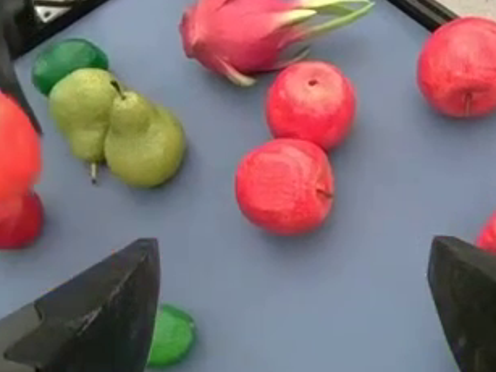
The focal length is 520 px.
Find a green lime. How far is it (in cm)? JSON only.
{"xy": [73, 54], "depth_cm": 57.1}
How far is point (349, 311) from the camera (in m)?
0.41
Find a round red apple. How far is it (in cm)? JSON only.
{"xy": [469, 67], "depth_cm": 41.5}
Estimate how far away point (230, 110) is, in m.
0.54
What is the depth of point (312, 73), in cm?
44.3
